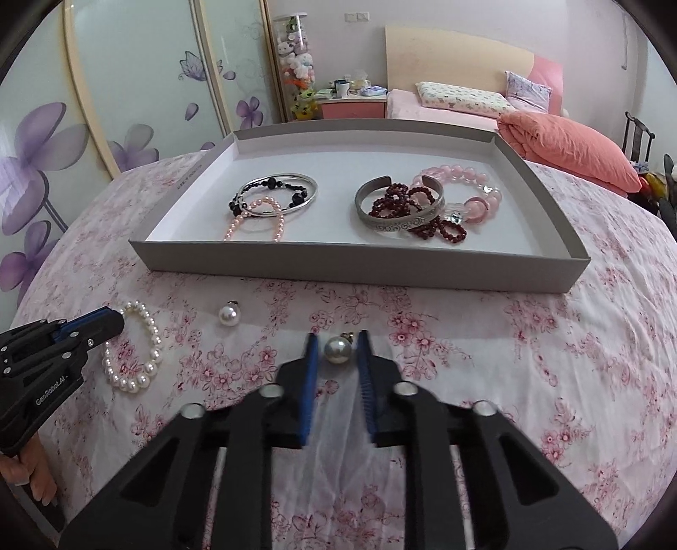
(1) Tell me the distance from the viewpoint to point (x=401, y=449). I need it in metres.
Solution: 0.093 metres
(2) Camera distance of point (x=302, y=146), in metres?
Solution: 0.279 metres
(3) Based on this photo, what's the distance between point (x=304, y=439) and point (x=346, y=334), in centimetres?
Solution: 6.8 centimetres
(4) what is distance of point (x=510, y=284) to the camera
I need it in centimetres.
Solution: 13.0 centimetres
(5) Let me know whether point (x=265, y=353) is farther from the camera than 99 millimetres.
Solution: yes
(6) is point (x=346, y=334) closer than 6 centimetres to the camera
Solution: no
